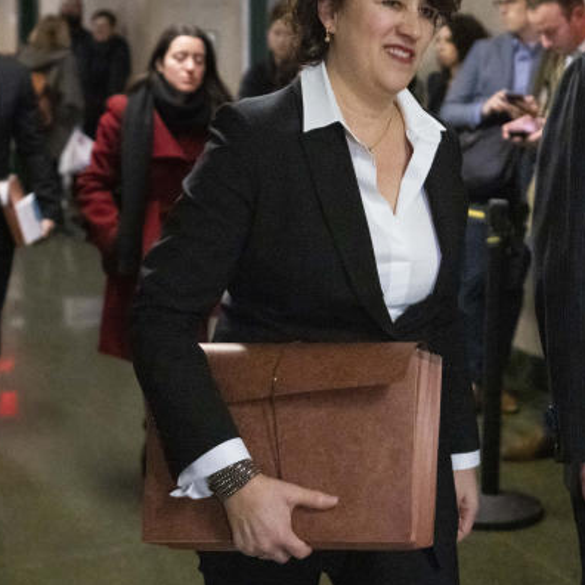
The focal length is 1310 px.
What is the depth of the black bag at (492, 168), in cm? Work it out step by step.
Opposite edges: (492, 125), (492, 199)
Physical size ≈ 32.3 cm
Apparent size = 199 − 125 = 74 px
Depth = focal length × physical size ÷ apparent size = 1310 × 32.3 ÷ 74 = 571.8 cm
